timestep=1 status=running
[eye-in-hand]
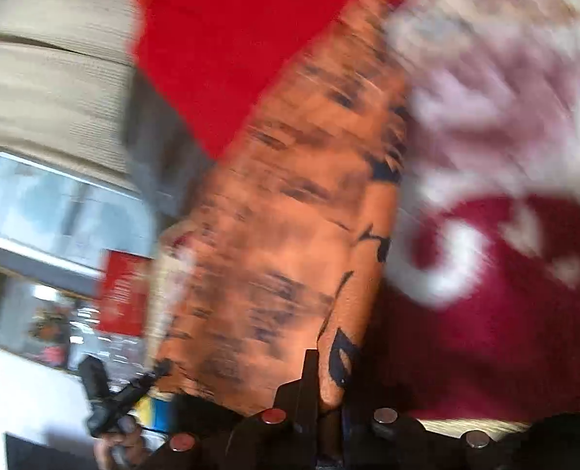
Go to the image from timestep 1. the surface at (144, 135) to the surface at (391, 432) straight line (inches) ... 45
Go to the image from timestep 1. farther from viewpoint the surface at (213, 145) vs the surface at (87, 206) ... surface at (87, 206)
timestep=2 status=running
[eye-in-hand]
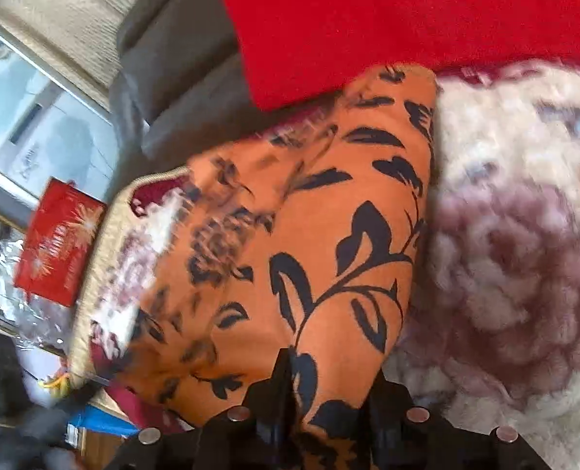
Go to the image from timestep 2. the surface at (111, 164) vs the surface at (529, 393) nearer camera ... surface at (529, 393)
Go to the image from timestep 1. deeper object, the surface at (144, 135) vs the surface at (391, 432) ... surface at (144, 135)
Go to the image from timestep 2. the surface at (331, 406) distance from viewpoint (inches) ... 3
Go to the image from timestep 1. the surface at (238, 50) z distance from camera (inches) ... 20
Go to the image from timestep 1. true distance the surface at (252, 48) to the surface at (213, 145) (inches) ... 10
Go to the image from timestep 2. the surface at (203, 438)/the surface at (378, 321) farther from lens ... surface at (378, 321)
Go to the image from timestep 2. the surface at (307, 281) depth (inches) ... 4
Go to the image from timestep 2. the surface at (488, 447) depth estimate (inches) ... 2
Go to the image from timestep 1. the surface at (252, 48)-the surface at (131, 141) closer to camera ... surface at (252, 48)
